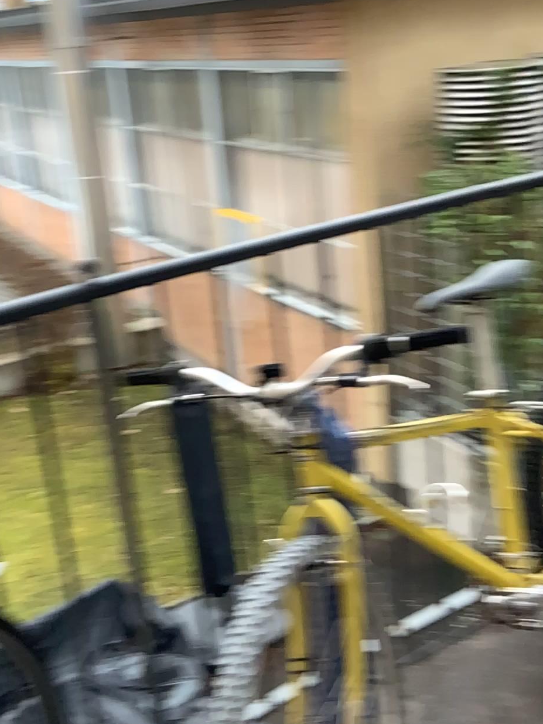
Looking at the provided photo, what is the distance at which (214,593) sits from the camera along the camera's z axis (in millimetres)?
1556

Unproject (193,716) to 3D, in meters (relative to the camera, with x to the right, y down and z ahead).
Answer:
(-0.11, 0.49, 1.32)

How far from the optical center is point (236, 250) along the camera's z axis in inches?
67.3

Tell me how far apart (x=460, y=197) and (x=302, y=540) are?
0.86 m

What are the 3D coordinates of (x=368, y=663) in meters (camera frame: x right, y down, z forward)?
(0.21, 0.66, 2.09)

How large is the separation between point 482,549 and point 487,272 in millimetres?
634

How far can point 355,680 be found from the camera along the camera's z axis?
1753 mm

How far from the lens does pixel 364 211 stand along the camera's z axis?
206 cm

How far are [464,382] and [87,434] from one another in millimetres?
844

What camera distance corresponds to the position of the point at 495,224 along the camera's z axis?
81.6 inches

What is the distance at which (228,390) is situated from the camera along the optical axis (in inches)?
61.0

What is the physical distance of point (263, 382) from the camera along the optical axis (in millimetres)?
1543

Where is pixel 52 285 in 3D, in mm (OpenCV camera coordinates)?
(-367, -128, 1549)

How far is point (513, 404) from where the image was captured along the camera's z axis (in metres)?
2.04

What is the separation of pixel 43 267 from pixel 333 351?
0.58 meters

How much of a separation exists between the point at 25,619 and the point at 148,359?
47cm

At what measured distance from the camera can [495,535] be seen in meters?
2.11
